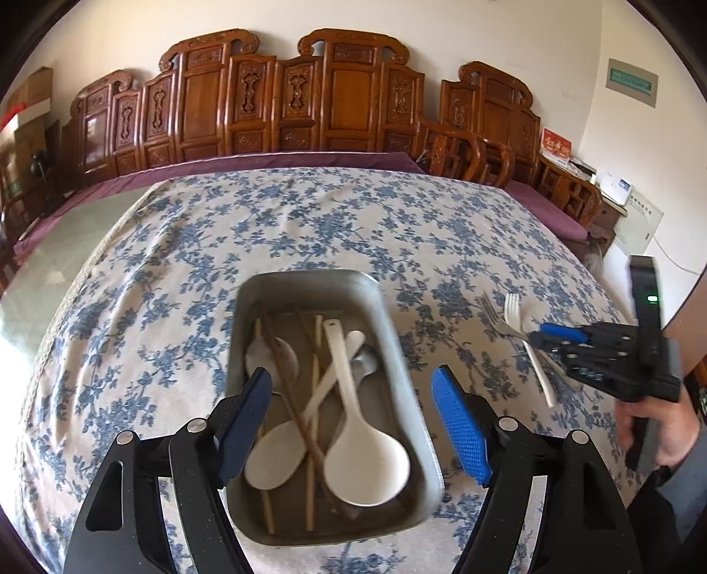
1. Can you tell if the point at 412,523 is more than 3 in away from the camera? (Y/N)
Y
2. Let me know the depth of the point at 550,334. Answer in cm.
That's 23.1 cm.
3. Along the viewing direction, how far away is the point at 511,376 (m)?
Somewhere near 0.244 m.
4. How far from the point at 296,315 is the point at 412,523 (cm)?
Close to 21.1 cm.
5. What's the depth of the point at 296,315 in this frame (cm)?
Roughly 26.7 cm.
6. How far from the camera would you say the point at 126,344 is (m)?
Around 0.215 m.
